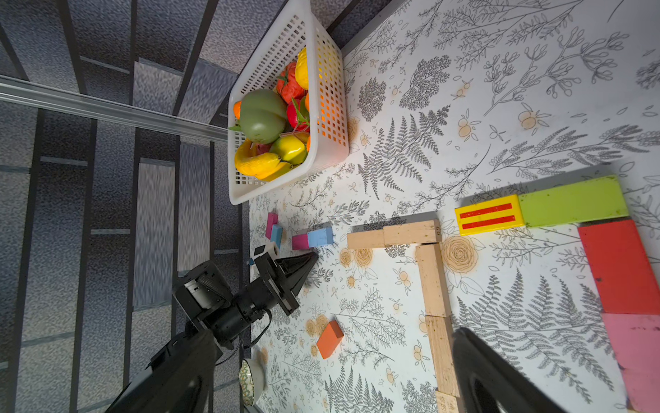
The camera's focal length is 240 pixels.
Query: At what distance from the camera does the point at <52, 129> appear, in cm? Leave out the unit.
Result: 55.8
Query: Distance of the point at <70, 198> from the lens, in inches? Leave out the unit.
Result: 22.1
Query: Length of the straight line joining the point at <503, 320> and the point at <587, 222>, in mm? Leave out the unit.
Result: 110
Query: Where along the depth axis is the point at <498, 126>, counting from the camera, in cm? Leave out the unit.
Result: 25.0
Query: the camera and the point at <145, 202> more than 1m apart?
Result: No.
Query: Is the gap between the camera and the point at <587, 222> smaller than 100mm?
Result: No.
